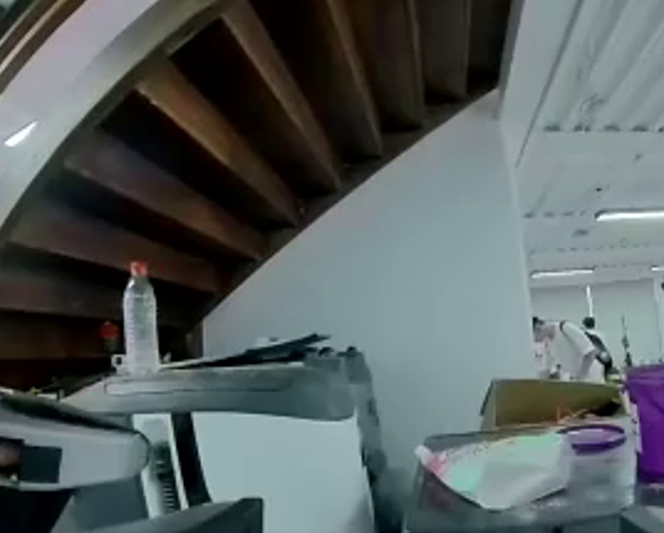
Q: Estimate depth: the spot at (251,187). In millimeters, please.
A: Its depth is about 1554 mm.
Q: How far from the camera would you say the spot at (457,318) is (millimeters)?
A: I'd estimate 1768 mm.
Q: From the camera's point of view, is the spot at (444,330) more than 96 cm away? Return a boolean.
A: True
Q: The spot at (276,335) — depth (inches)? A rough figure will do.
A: Its depth is about 75 in.
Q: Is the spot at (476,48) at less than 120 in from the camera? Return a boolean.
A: True
